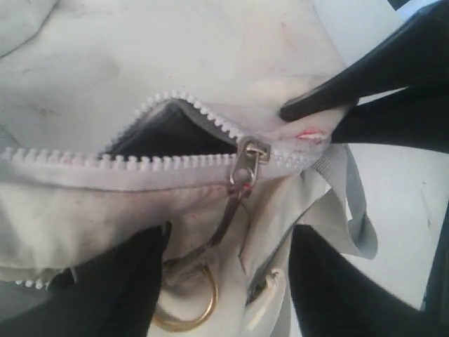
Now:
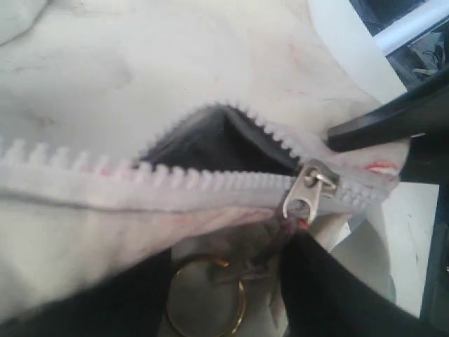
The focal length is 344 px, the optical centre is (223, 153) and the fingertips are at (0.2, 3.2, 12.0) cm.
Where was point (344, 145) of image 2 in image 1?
[294, 115]
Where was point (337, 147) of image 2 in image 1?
[288, 118]
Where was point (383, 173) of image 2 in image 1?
[310, 138]
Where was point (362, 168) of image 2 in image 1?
[294, 136]
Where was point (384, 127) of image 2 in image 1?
[318, 98]
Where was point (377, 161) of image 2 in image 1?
[307, 129]
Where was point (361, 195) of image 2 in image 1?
[292, 159]
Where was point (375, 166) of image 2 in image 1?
[304, 134]
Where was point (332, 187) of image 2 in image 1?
[265, 155]
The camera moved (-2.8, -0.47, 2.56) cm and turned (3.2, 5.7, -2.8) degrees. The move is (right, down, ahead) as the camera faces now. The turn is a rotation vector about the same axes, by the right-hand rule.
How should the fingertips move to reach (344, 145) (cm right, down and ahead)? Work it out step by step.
In image 1: (294, 115)
Lens distortion: small
With the camera's turn undone = (294, 115) rotated by (-3.2, -5.7, 2.8) degrees = (260, 137)
Shift in x = 260 - 344 = -84 px
Pixels from centre = 260 - 223 = 37 px
Depth = (focal length × move right - pixels from centre × move ahead) / shift = (344 × (-2.8) - 37 × 2.56) / (-84) = (-963.2 - 94.72) / (-84) = -1057.92 / (-84) = 12.6 cm
Right of the camera = (x - centre x) × depth / focal length = (344 - 223) × 12.6 / 344 = 4.4 cm
Down from the camera = (y - centre y) × depth / focal length = (145 - 153) × 12.6 / 344 = -0.3 cm
Offset = (right, down, depth) - fingertips = (4.4, -0.3, 12.6) - (0.2, 3.2, 12.0) = (4.2, -3.5, 0.6) cm
Would closing now pinch that exact spot? no
